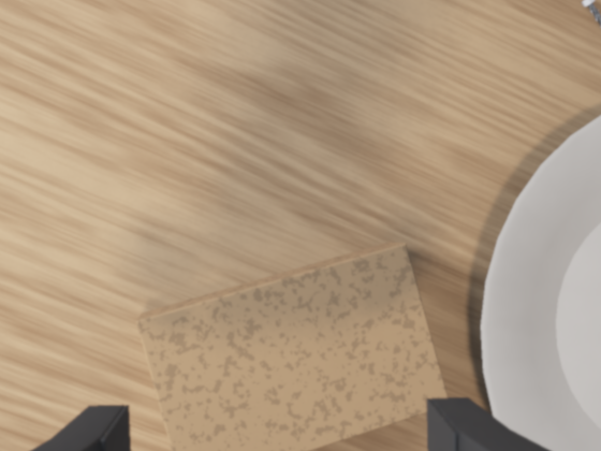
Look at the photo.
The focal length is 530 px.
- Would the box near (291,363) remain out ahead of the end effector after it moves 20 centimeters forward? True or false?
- False.
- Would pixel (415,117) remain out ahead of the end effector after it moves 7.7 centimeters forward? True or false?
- True.
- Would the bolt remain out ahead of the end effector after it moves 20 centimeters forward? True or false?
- False.
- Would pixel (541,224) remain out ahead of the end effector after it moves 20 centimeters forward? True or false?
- False.
